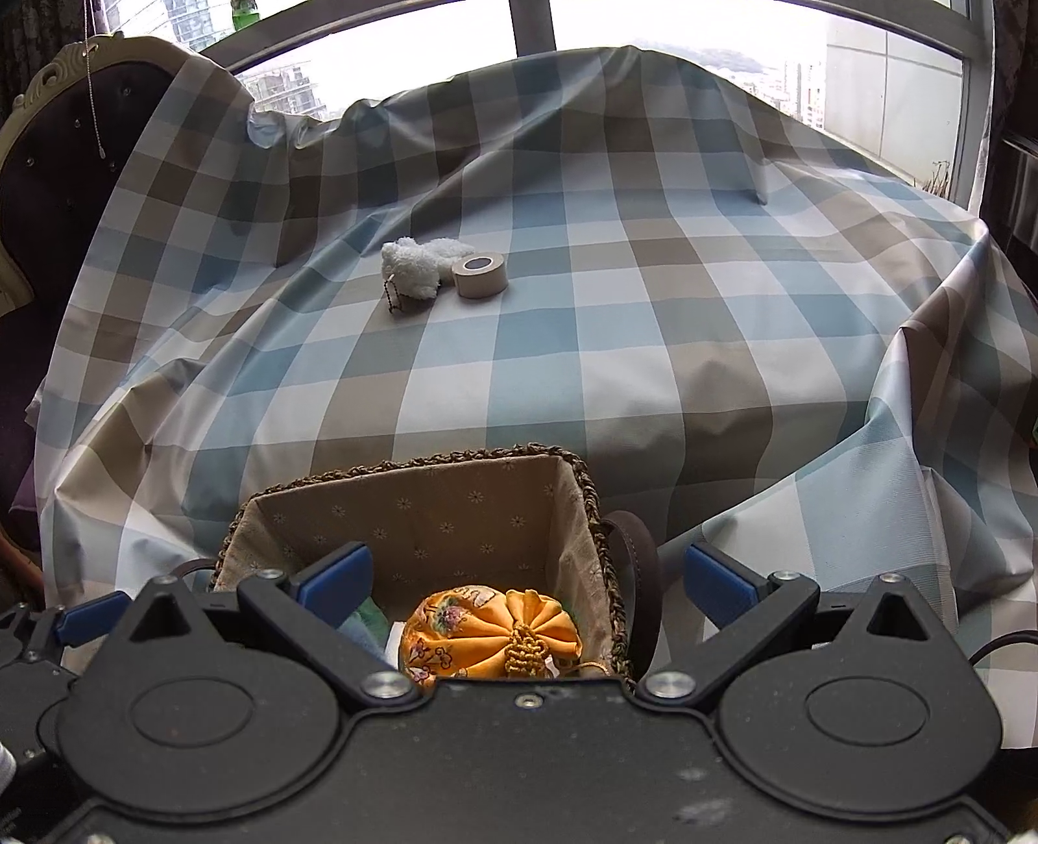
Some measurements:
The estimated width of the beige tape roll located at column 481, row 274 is 4.7 cm.
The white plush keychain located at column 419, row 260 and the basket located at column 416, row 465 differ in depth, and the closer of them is the basket.
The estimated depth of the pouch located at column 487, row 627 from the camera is 19.5 cm.
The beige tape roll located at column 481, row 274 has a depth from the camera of 40.2 cm.
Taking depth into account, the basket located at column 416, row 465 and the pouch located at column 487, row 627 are 12.1 cm apart.
